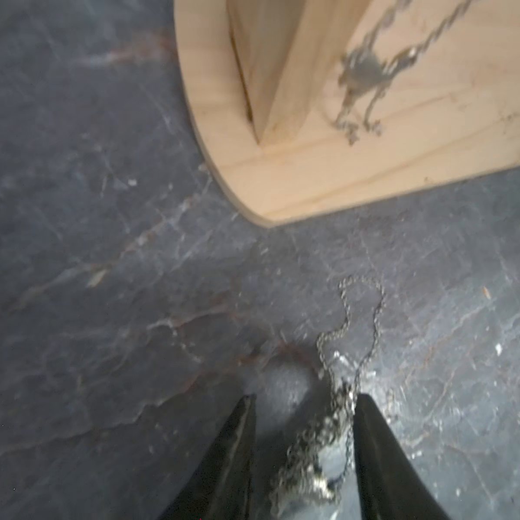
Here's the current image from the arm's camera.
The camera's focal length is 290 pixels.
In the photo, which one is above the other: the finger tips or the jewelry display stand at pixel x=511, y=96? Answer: the jewelry display stand at pixel x=511, y=96
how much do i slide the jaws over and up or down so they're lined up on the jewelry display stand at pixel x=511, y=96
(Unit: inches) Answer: right by 3.8 inches, then up by 3.4 inches
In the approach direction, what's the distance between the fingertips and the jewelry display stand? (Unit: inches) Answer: 3.4 inches
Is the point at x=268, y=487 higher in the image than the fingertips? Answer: no
